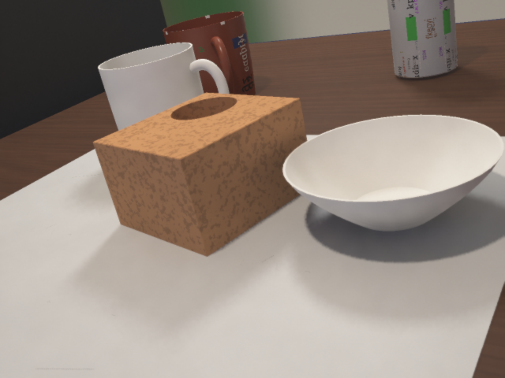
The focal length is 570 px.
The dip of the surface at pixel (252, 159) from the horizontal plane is 90°.
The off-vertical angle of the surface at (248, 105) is 90°.
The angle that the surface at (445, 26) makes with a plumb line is 0°.
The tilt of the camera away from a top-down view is 66°.
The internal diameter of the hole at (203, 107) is 5.0 centimeters.
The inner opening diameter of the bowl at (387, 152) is 12.5 centimeters.
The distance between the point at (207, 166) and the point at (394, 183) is 12.9 centimeters.
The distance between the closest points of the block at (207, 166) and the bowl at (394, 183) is 1.0 centimeters.
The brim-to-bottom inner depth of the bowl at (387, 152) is 3.7 centimeters.
